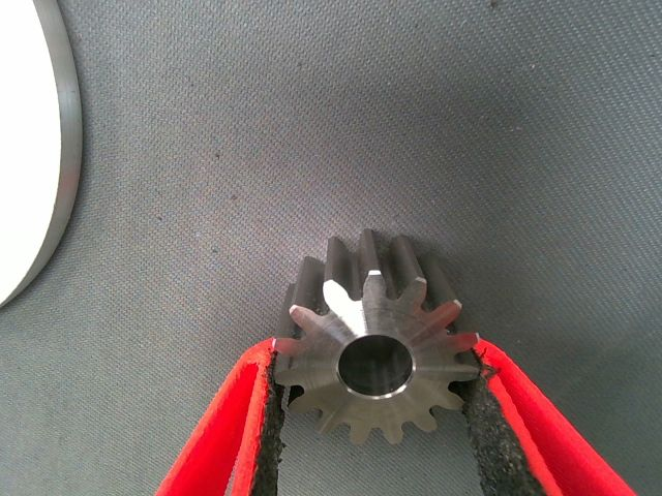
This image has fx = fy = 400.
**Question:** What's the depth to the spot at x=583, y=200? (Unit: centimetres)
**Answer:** 9.1cm

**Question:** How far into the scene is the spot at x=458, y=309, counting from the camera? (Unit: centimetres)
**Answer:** 7.7cm

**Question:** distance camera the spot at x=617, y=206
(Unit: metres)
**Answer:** 0.090m

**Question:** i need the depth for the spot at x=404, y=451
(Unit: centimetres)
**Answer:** 11.9cm

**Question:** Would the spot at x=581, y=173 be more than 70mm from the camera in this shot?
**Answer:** yes

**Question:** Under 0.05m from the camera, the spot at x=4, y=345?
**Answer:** no

